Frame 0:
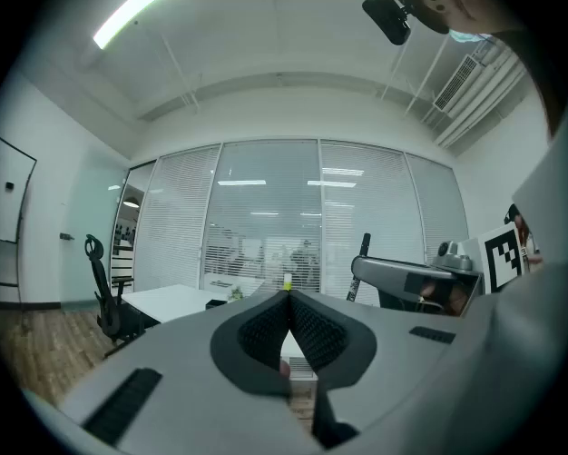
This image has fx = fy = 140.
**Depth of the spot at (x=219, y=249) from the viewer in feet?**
Somewhere near 4 feet.

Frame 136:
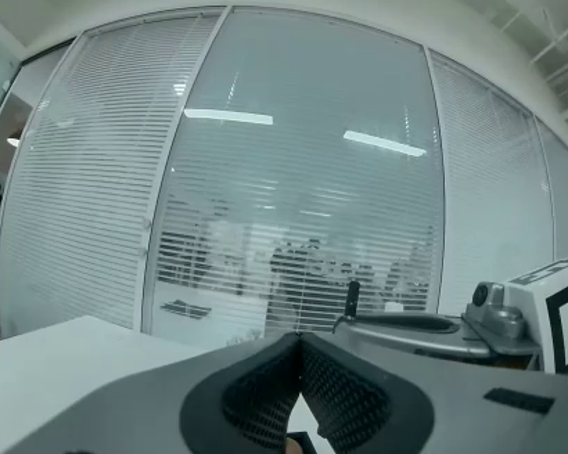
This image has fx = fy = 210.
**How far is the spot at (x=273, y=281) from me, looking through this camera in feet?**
Approximately 2 feet.

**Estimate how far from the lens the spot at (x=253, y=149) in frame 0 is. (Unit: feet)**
Maybe 4 feet.

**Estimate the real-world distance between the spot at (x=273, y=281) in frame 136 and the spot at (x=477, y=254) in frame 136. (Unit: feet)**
I get 3 feet.

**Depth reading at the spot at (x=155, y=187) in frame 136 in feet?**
2 feet, roughly.

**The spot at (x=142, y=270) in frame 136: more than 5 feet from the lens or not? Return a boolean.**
False

